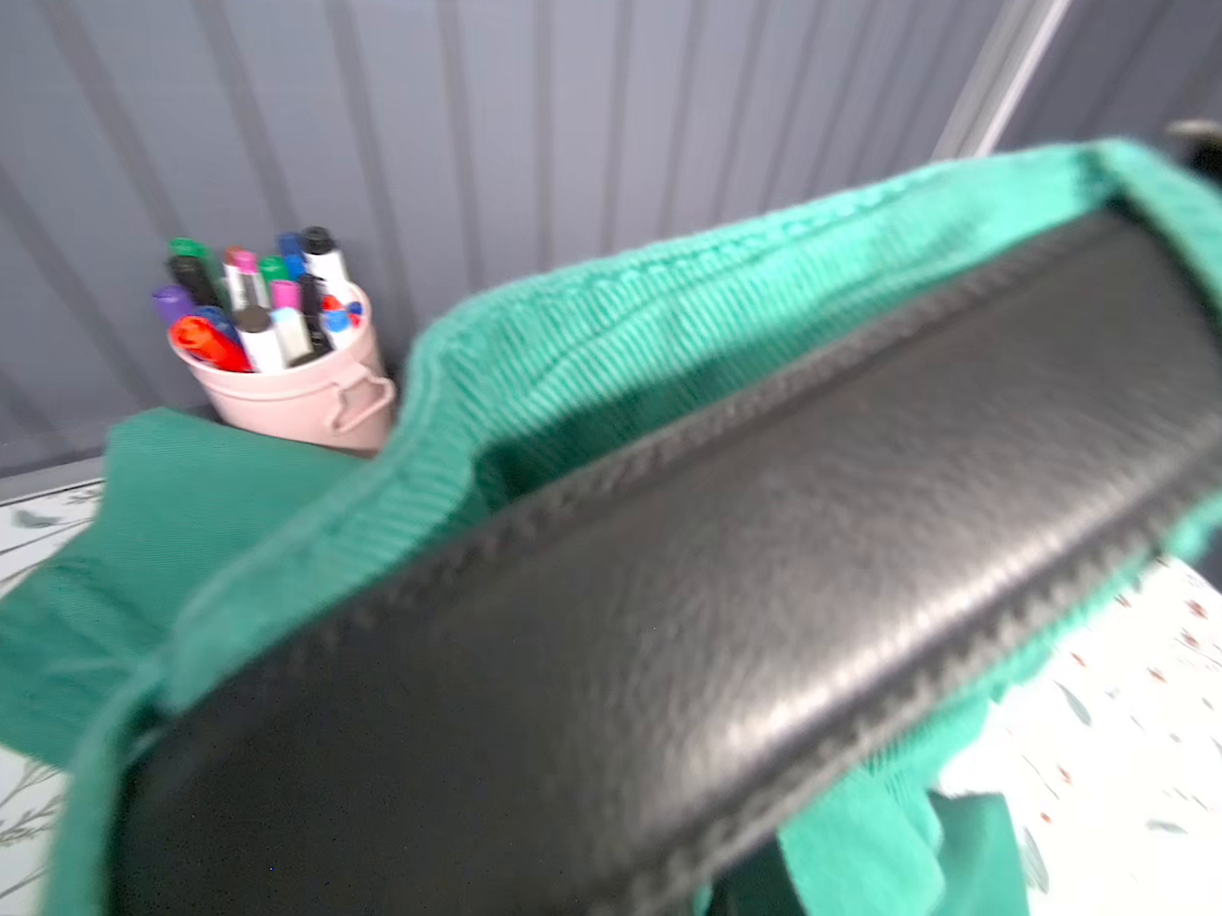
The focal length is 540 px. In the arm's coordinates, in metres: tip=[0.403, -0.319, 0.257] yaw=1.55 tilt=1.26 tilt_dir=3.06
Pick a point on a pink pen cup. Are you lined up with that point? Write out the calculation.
Pink pen cup: at (325, 401)
Where the gripper would land, going straight down: (598, 915)
Error right in the image ≈ -0.189 m
Error up in the image ≈ 0.202 m
Image right, in the arm's axes = (cos(yaw), sin(yaw)) = (cos(1.55), sin(1.55)) = (0.021, 1.000)
Image up, in the arm's axes = (-sin(yaw), cos(yaw)) = (-1.000, 0.021)
Move = error right * image right + error up * image up = -0.189 * (0.021, 1.000) + 0.202 * (-1.000, 0.021) = (-0.206, -0.185) m
Target = tip + move = (0.403, -0.319) + (-0.206, -0.185) = (0.197, -0.504) m
Length of the move = sqrt((-0.206)^2 + (-0.185)^2) = 0.277 m
Lined up (within 0.02 m)? 0.277 >= 0.02, so no
